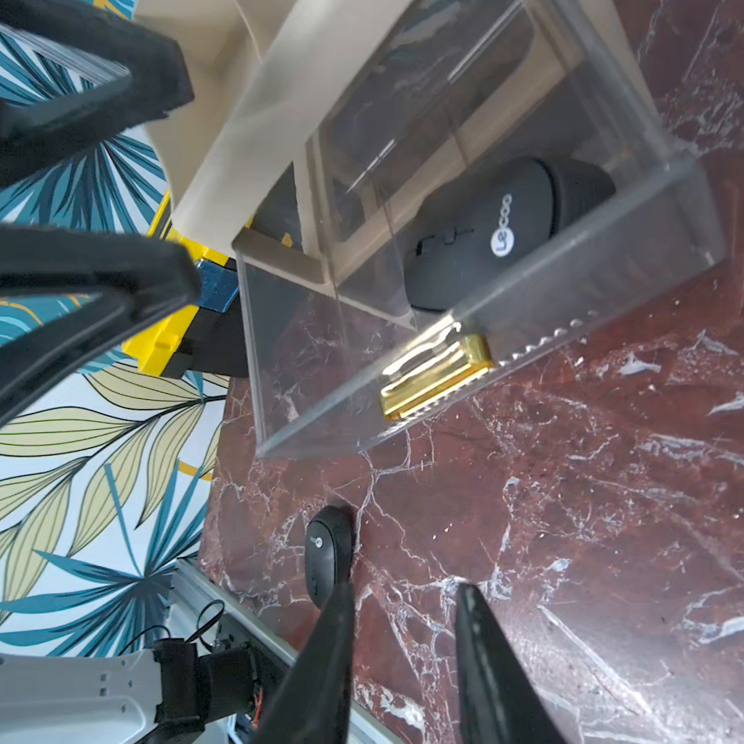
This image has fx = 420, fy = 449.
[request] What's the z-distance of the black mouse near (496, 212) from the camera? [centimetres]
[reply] 15.6 centimetres.
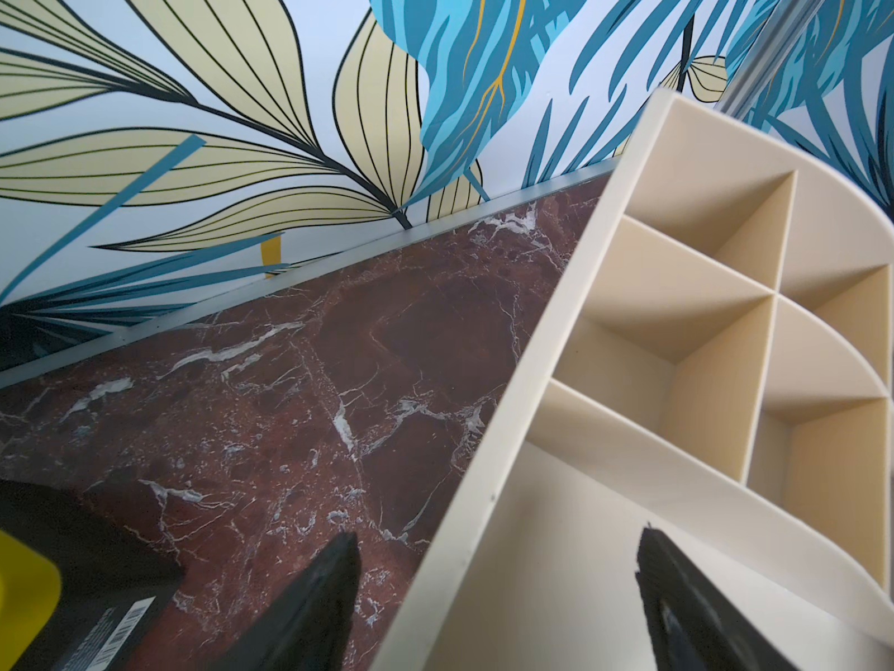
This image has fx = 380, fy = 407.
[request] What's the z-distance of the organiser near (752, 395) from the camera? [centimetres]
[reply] 11.5 centimetres.
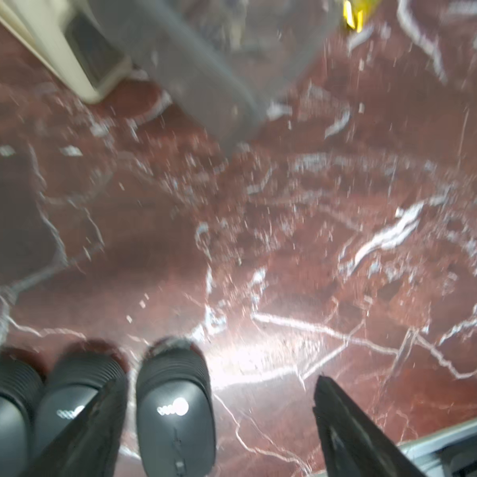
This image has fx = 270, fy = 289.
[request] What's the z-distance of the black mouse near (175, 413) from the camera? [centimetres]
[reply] 19.3 centimetres.
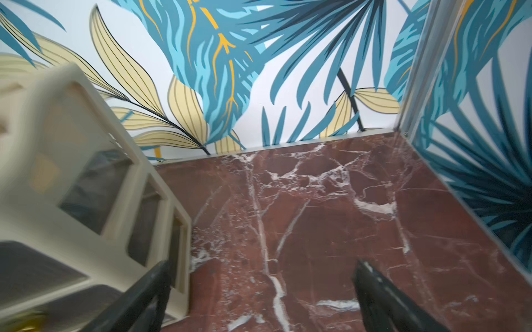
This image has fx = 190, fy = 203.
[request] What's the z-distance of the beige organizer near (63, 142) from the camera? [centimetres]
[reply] 16.4 centimetres.
